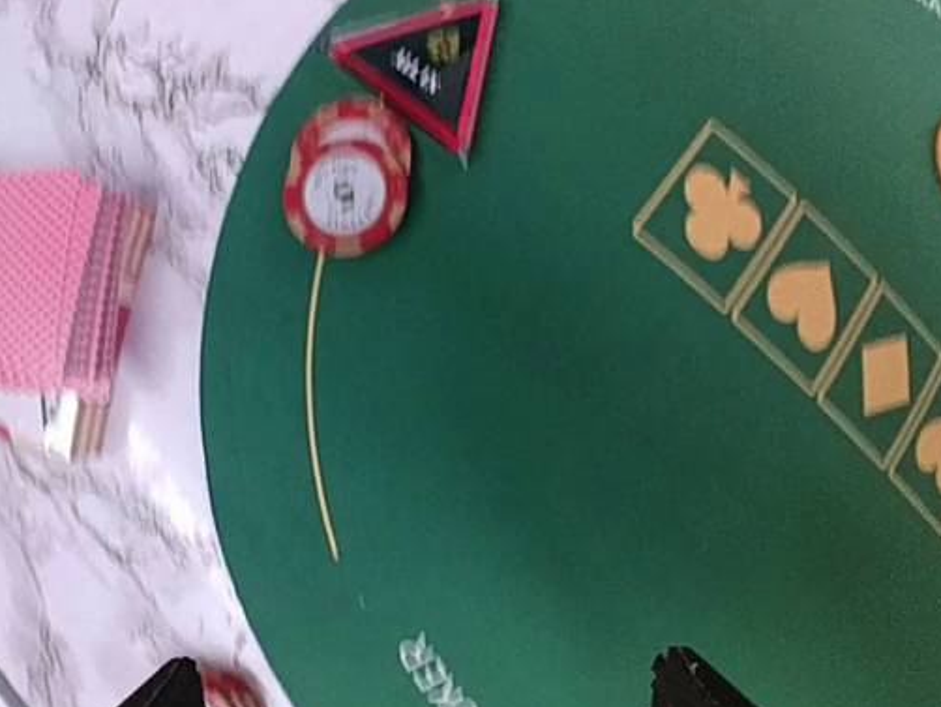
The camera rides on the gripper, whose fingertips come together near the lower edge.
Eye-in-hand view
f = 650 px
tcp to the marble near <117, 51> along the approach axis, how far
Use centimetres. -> 19.0 cm more.
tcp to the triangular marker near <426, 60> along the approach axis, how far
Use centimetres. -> 17.2 cm more.
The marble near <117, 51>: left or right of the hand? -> Looks like left.
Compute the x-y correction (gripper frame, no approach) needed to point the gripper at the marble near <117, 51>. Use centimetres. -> Move 12.4 cm left and 10.6 cm up.
